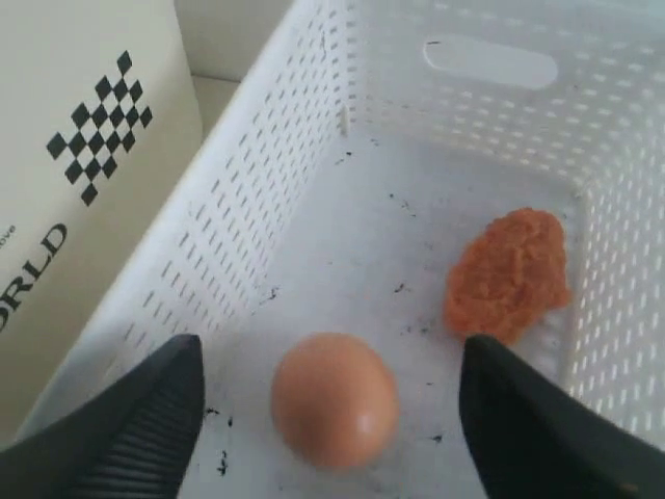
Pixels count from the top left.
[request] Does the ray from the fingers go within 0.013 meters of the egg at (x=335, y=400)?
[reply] No.
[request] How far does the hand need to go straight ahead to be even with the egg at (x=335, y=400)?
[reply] 0.023 meters.
